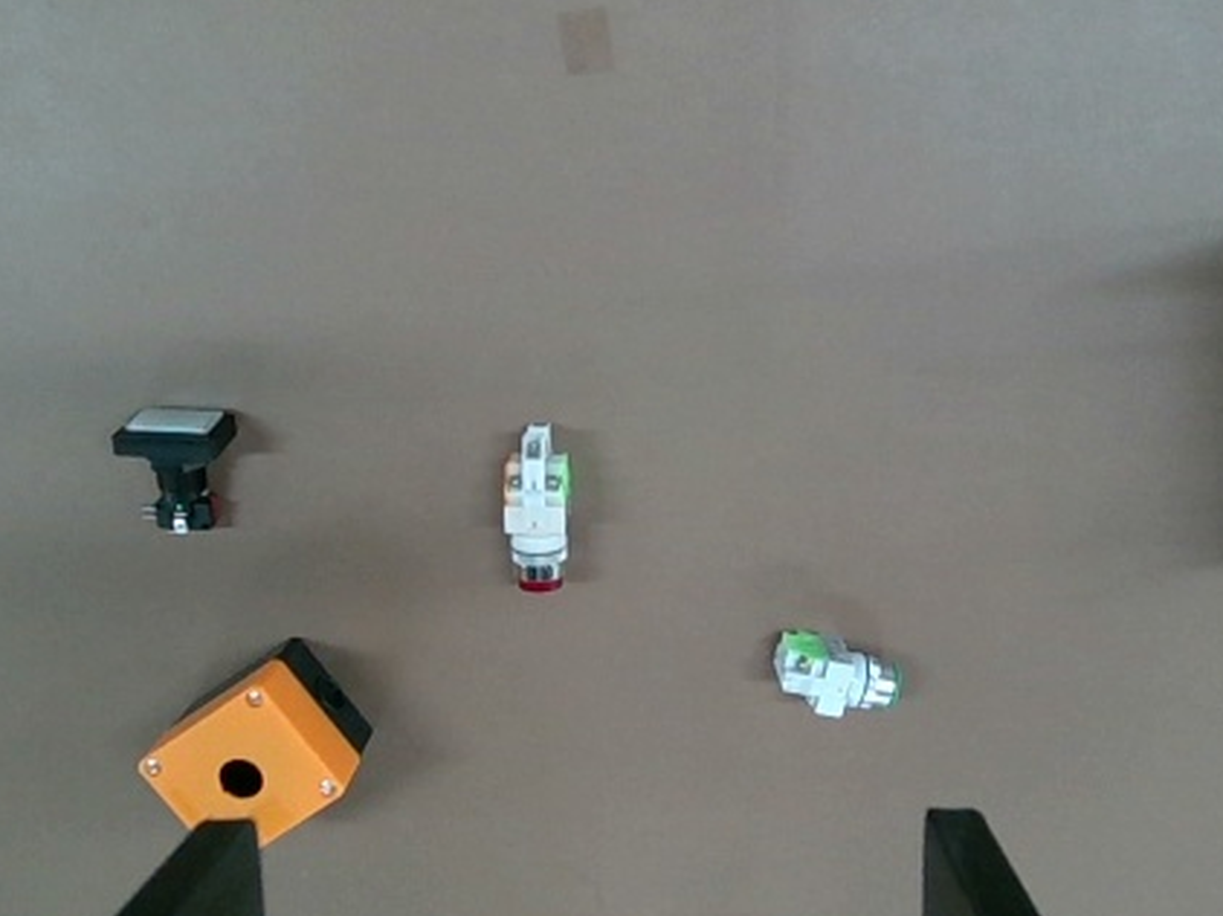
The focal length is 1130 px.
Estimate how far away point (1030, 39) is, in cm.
54.5
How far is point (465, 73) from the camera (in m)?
0.542
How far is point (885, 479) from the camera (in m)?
0.590
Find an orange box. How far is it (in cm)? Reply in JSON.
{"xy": [270, 749], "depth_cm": 54.4}
